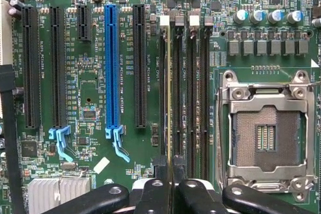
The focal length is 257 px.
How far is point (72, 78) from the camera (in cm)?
19.6
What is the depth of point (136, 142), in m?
0.198
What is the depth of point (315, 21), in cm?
19.3
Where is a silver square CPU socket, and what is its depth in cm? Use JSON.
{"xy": [269, 133], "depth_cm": 19.5}
